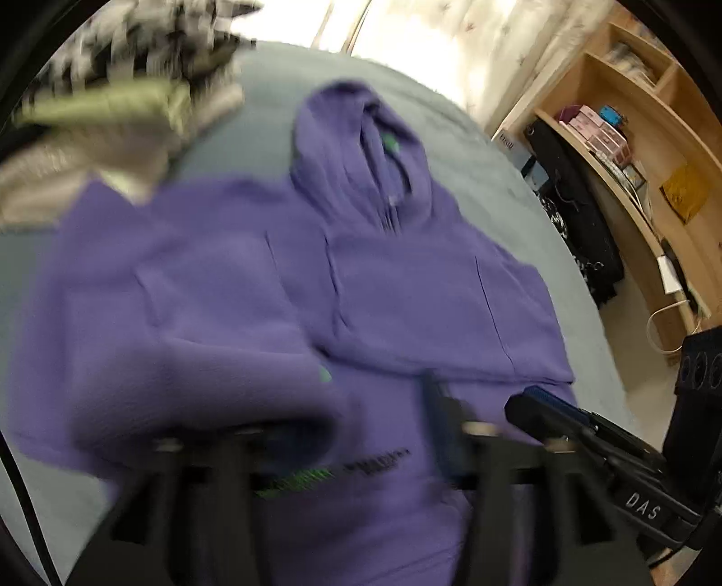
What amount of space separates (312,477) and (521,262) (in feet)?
1.384

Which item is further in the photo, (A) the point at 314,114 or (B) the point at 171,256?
(A) the point at 314,114

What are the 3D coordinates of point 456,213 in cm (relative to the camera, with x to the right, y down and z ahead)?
(12.8, -12.3, 34.1)

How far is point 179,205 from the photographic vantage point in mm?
177

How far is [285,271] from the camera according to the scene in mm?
203

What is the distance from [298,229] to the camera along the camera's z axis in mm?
227

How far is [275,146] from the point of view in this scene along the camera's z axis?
0.284m

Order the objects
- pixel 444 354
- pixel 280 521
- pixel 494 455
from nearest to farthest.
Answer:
pixel 494 455, pixel 280 521, pixel 444 354

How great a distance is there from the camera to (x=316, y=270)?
0.714ft

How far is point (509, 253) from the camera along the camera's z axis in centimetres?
38.7

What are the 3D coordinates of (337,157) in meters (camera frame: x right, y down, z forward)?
(-0.025, -0.163, 0.272)

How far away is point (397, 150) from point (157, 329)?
1.254ft

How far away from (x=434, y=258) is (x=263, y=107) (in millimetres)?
335

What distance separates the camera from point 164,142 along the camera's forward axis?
166 mm

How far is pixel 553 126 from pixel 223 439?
1385 millimetres

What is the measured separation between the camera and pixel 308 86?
0.409 metres

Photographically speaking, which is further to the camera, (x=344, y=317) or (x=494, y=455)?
(x=344, y=317)
